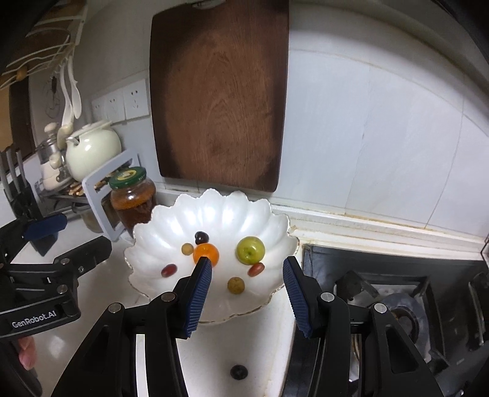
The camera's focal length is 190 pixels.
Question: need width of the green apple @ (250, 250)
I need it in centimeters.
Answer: 4.9

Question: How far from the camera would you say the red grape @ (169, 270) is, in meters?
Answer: 0.288

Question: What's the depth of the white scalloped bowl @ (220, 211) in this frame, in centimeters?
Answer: 40.2

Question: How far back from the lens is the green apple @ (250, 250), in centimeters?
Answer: 29.8

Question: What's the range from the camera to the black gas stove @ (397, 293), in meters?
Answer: 0.201

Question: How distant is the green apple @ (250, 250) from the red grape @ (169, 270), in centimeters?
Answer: 14.1

